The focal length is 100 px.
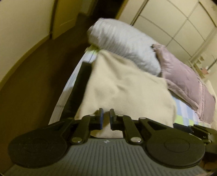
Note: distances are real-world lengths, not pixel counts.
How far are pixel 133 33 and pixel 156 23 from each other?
1386mm

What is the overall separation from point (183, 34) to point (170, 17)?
478 millimetres

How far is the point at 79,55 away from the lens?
1253mm

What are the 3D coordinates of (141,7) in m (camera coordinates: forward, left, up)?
(1.335, -0.644, 1.482)

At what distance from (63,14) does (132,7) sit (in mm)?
1207

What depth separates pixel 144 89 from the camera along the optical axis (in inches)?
8.40

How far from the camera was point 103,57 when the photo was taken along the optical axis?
230 mm

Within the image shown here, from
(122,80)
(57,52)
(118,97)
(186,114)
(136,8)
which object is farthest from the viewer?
(136,8)

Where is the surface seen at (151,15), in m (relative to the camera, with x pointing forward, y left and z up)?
(1.376, -0.840, 1.353)

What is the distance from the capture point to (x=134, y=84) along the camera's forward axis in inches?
8.26

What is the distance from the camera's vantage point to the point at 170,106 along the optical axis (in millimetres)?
215

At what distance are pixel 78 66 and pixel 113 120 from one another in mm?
401

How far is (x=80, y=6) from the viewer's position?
1.373 m

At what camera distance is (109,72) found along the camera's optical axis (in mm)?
213

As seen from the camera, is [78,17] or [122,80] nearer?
[122,80]

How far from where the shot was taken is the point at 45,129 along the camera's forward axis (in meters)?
0.064

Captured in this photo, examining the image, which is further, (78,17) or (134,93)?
(78,17)
